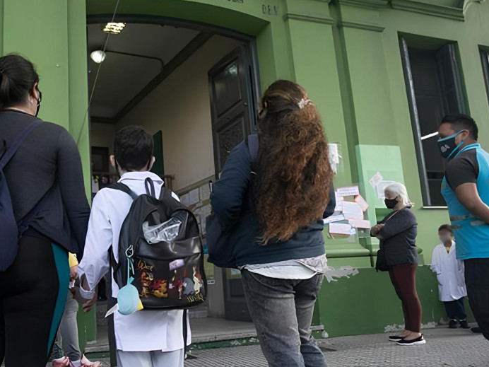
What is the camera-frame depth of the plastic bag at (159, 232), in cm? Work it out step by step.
Opposite edges: (142, 230), (181, 224)
Actual span across the view ≈ 15.7 cm
Span in the image = sqrt((181 - 142)^2 + (230 - 224)^2) = 39 px
Focal length ≈ 540 px
Depth = focal length * actual span / span in the image = 540 * 15.7 / 39 = 217.4 cm
